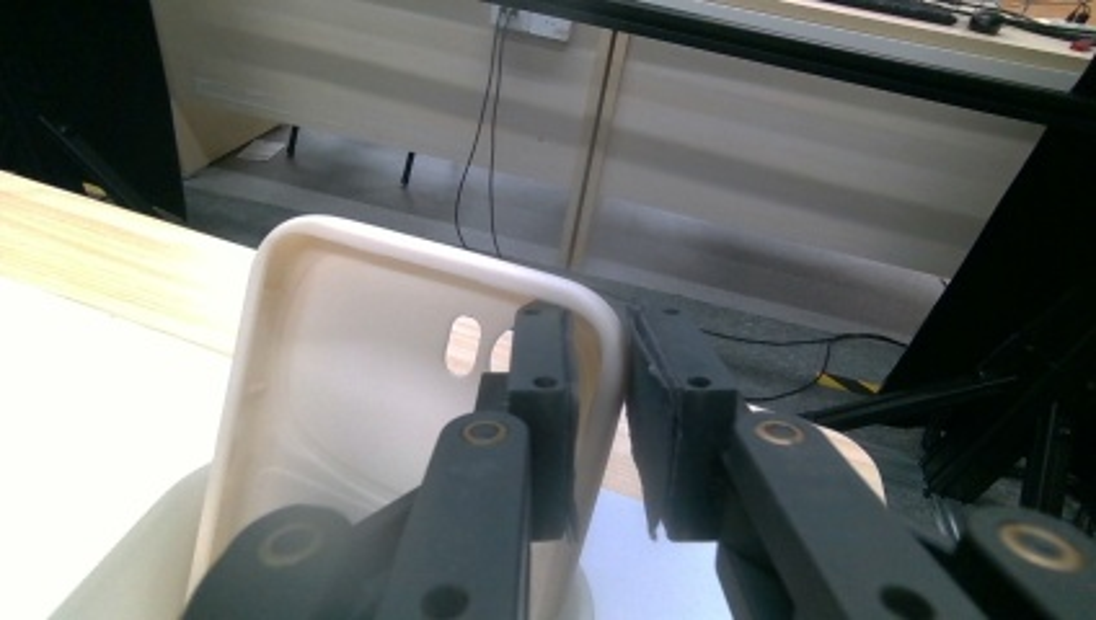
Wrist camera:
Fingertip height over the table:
13.8 centimetres
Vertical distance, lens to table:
21.5 centimetres
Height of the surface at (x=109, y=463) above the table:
0.0 centimetres
